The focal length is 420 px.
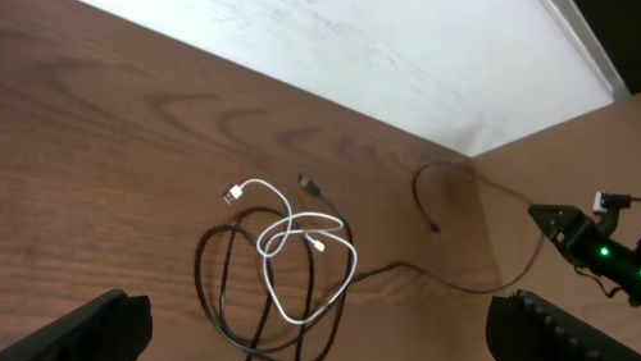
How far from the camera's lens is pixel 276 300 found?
1.728ft

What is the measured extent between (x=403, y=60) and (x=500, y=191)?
578mm

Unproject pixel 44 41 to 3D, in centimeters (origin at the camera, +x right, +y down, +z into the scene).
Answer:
(-28.2, -14.2, 41.7)

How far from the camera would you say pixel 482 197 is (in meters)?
1.111

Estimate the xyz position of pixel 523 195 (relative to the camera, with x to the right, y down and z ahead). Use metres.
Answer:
(0.507, 0.036, 1.037)

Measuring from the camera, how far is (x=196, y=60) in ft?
1.820

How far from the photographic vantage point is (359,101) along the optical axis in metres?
0.770

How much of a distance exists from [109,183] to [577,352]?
0.439 metres

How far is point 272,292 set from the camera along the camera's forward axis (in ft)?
1.729

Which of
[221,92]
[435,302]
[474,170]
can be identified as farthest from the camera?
[474,170]

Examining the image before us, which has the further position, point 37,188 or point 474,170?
point 474,170

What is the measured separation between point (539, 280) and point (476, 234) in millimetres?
176

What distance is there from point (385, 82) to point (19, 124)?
52.9cm

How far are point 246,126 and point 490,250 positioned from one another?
0.753 m

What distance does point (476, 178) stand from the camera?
3.705ft

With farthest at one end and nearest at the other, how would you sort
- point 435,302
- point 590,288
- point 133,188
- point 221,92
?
point 590,288
point 435,302
point 221,92
point 133,188

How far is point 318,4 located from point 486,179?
2.535 feet

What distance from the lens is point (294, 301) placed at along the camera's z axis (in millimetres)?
548

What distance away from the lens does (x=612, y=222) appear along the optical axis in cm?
68.1

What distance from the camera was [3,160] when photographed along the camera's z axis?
362 mm

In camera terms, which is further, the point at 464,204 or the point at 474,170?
the point at 474,170

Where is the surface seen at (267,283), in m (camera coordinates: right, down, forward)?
(-0.067, 0.129, 0.525)

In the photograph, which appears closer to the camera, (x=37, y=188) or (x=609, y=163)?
(x=37, y=188)
